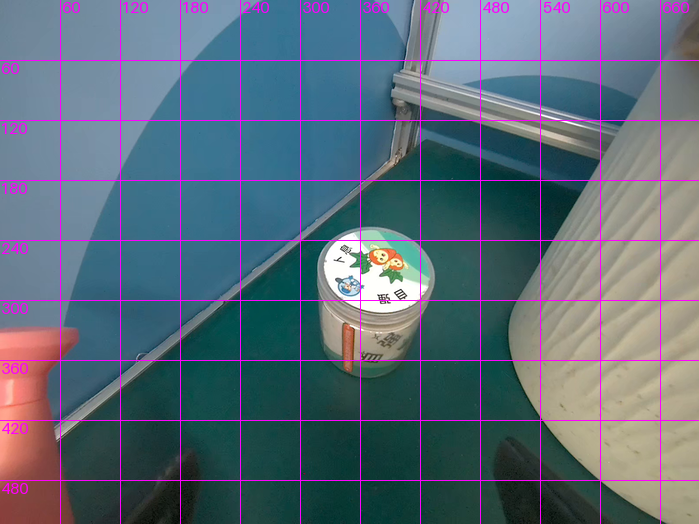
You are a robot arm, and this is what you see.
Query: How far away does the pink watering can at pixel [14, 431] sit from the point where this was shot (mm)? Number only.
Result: 119
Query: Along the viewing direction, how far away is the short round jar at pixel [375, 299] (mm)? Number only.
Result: 188
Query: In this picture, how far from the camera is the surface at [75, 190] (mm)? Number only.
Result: 185
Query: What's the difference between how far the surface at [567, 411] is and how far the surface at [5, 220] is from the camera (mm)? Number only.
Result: 31
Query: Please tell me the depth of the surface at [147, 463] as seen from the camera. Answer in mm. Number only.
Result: 192
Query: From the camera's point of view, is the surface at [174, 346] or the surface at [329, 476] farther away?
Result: surface at [174, 346]
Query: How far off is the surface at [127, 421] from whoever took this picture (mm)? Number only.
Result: 209
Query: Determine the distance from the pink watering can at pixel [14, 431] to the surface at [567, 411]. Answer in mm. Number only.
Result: 304
